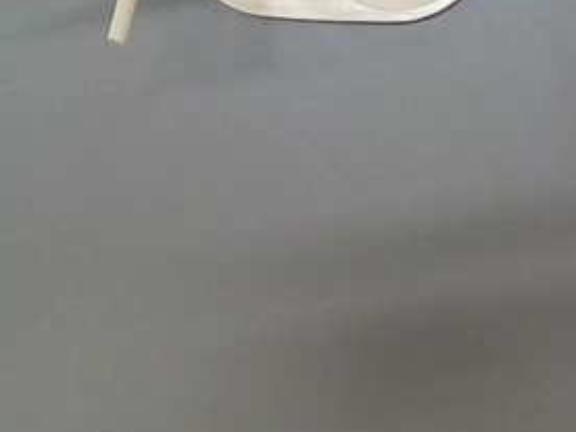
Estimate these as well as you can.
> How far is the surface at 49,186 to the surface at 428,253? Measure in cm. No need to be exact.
approx. 28 centimetres
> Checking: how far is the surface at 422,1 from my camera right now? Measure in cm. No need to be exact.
approx. 53 centimetres
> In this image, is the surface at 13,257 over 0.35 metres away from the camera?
yes
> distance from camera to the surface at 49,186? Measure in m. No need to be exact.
approx. 0.63 metres
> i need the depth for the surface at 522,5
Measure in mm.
approx. 526 millimetres
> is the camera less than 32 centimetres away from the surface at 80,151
no
